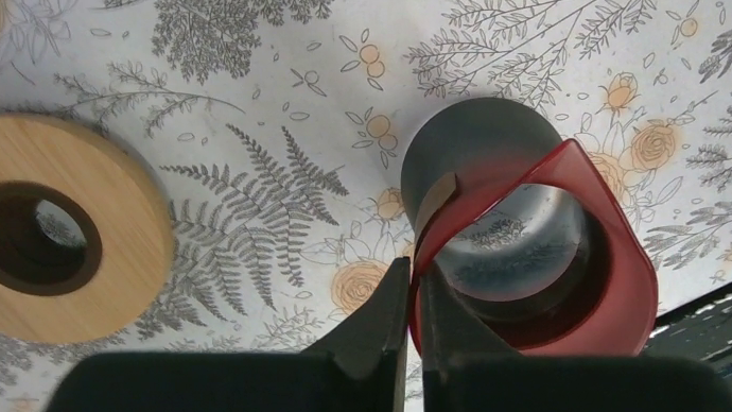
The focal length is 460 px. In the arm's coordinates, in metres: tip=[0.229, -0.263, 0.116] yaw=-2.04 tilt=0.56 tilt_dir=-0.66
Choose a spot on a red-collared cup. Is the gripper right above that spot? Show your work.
Red-collared cup: pixel (613, 268)
Where the gripper would land: (395, 179)
Offset right in the picture ≈ 0.070 m
Offset up in the picture ≈ -0.005 m
Picture right, in the arm's axes = (cos(yaw), sin(yaw)) = (cos(-2.04), sin(-2.04)) = (-0.452, -0.892)
Picture up, in the arm's axes = (-sin(yaw), cos(yaw)) = (0.892, -0.452)
Move = offset right × picture right + offset up × picture up = 0.070 × (-0.452, -0.892) + (-0.005) × (0.892, -0.452) = (-0.036, -0.060) m
New position = tip + move = (0.229, -0.263) + (-0.036, -0.060) = (0.193, -0.323) m
Distance to move = √((-0.036)² + (-0.060)²) = 0.070 m
Lined up (within 0.02 m)? 0.070 ≥ 0.02, so no
